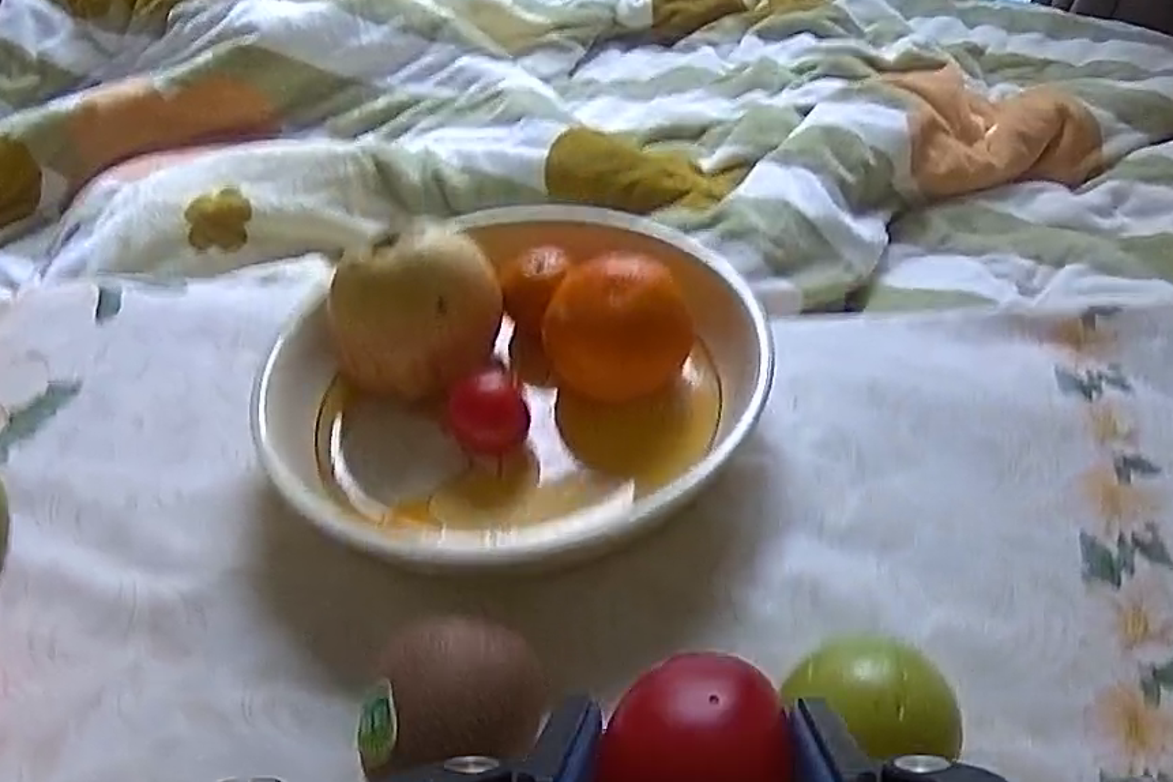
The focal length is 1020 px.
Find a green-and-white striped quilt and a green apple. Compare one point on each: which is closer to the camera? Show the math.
Green-and-white striped quilt: pixel (578, 63), depth ≈ 104.7 cm
Green apple: pixel (888, 690), depth ≈ 25.5 cm
Comparison: 25.5 < 104.7
Answer: green apple
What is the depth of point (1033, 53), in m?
1.04
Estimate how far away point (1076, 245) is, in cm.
79.4
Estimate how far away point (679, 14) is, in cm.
108.9
